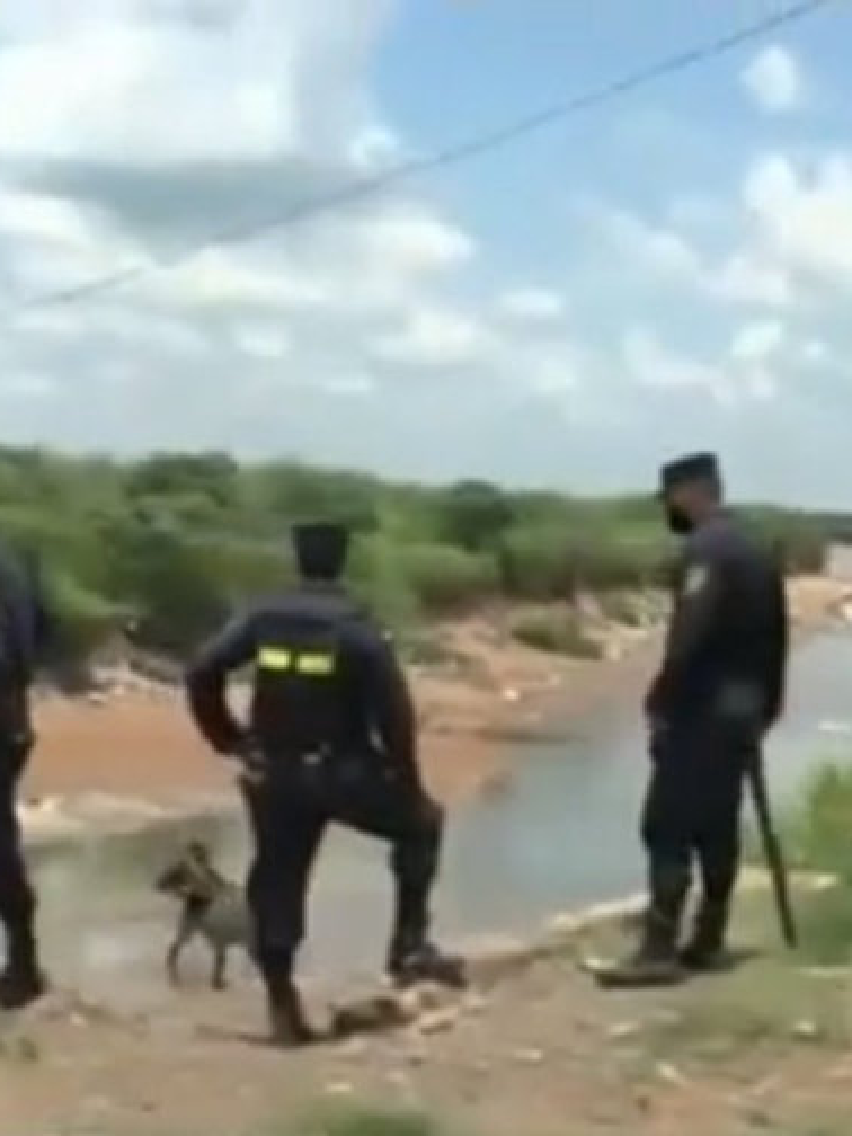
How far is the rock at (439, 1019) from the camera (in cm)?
1059.8
